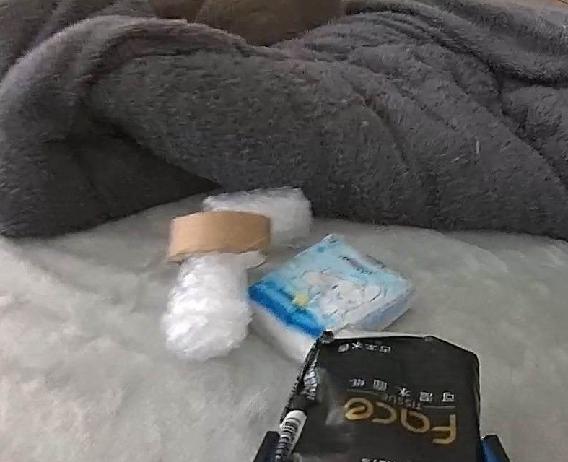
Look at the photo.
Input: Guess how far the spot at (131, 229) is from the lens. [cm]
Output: I'd estimate 27.3 centimetres.
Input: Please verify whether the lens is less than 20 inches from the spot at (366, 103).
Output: yes
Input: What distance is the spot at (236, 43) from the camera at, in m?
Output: Somewhere near 0.287 metres.
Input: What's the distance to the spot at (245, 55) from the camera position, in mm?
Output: Maybe 285 millimetres.
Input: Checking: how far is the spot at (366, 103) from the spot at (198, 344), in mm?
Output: 207 millimetres or so.
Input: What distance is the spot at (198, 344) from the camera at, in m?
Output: 0.173 metres or so.
